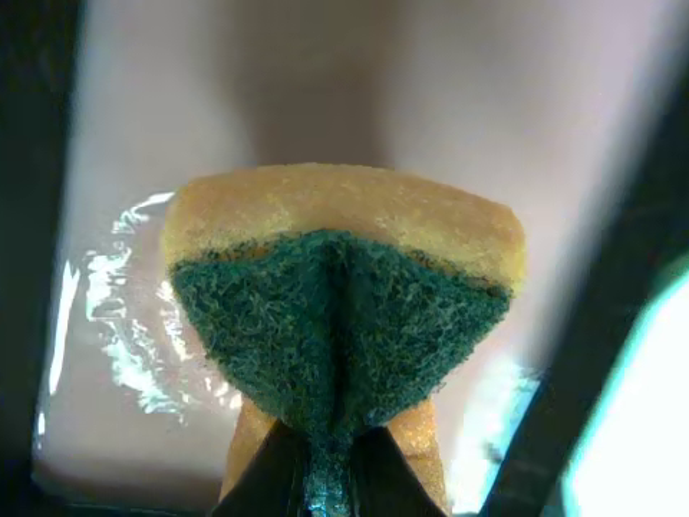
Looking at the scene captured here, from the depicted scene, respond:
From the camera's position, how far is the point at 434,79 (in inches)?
5.60

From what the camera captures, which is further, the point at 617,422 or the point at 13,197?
the point at 617,422

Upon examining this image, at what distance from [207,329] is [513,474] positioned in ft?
0.568

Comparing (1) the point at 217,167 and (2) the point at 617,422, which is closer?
(1) the point at 217,167

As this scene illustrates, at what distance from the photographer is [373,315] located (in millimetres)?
68

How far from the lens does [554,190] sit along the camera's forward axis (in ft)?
0.519

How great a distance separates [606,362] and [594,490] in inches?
2.50

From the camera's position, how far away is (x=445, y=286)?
6.6cm

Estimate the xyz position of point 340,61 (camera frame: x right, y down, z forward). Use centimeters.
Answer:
(-0.1, -5.8, 13.7)

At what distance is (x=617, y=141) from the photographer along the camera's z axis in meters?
0.155

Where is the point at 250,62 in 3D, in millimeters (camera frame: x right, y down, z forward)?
(-28, -57, 135)

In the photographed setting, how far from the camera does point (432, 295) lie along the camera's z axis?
6.6cm

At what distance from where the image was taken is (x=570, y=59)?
0.145 metres

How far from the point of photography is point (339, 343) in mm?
73

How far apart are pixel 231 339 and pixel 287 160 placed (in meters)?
0.085

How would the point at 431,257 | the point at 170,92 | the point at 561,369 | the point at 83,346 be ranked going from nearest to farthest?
the point at 431,257, the point at 170,92, the point at 83,346, the point at 561,369

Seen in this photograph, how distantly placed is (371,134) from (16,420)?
16.0 cm

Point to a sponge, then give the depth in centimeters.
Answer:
[340, 310], 7.1 centimeters
